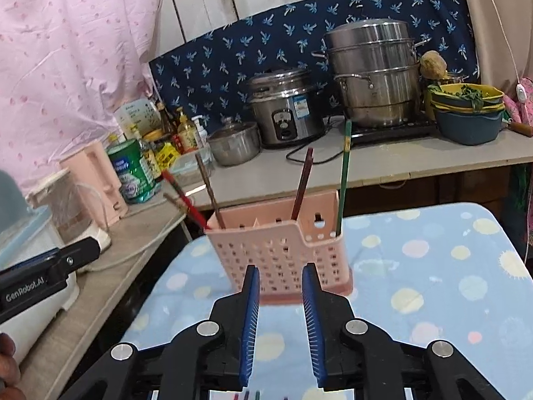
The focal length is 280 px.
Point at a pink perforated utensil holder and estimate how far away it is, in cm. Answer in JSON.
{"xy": [261, 234], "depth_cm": 35.8}
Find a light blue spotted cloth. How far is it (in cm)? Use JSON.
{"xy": [441, 271], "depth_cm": 36.9}
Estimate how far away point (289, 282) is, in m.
0.395
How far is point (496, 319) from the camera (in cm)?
26.1
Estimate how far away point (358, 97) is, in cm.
76.5
